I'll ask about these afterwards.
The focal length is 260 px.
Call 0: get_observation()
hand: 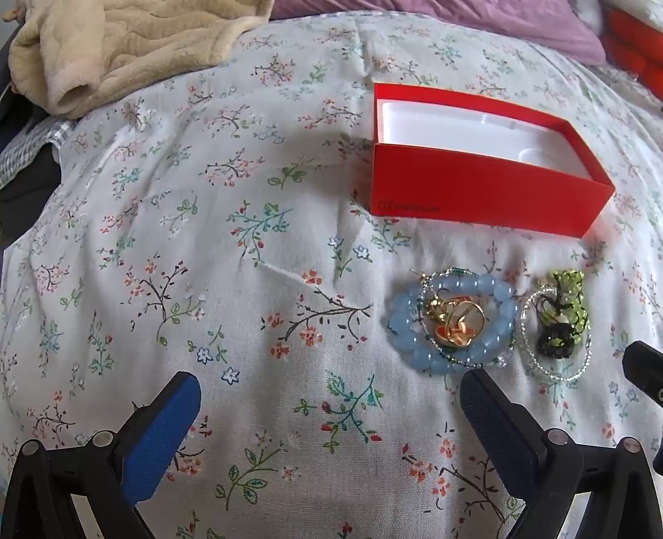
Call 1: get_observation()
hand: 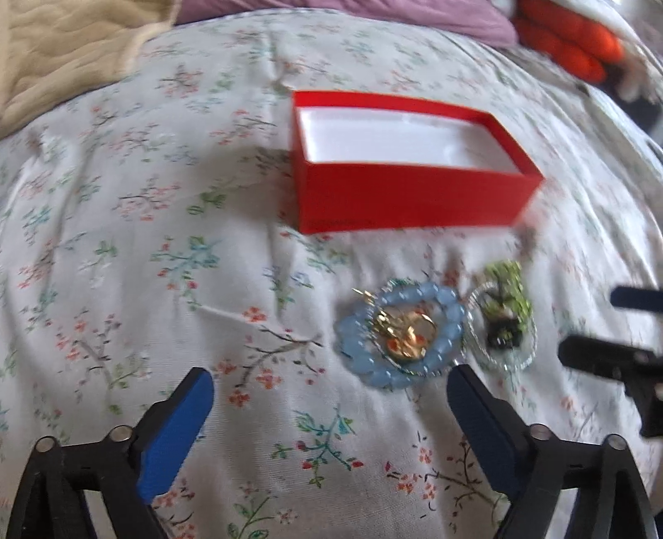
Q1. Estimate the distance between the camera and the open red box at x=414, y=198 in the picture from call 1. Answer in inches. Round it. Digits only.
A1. 7

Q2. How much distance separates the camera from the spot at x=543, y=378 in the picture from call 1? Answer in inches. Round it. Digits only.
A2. 6

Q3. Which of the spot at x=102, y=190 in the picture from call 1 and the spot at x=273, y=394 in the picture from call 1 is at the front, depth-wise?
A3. spot at x=273, y=394 in the picture from call 1

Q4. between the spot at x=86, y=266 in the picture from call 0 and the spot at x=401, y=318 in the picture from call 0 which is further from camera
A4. spot at x=86, y=266 in the picture from call 0

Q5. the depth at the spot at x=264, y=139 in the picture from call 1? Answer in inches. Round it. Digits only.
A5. 9

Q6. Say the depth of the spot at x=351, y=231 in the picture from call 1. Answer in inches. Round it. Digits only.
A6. 8

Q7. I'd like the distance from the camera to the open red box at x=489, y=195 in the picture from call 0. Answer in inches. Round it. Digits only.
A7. 7

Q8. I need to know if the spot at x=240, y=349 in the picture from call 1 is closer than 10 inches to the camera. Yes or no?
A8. Yes

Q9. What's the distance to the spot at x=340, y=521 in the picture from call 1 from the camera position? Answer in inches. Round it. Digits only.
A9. 4

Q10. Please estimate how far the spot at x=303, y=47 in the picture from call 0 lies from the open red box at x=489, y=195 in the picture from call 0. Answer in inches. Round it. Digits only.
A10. 13

